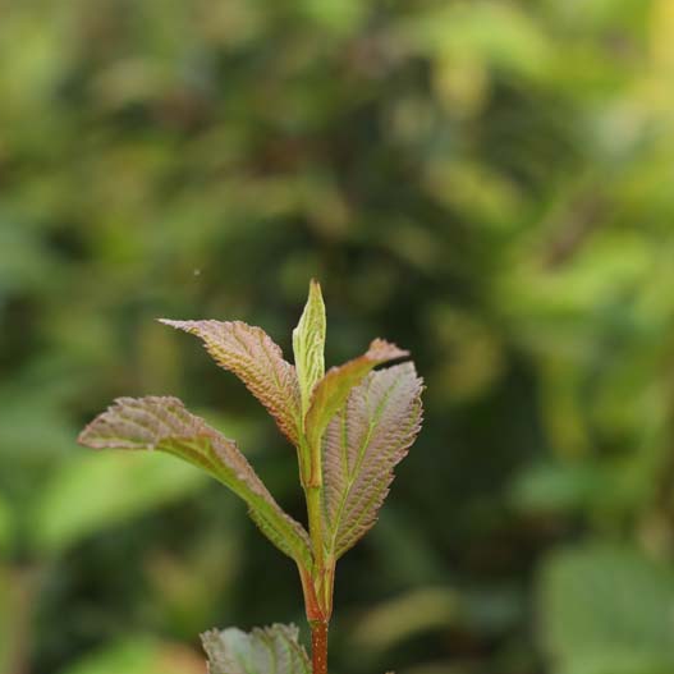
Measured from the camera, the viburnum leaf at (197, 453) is 411 millimeters away.
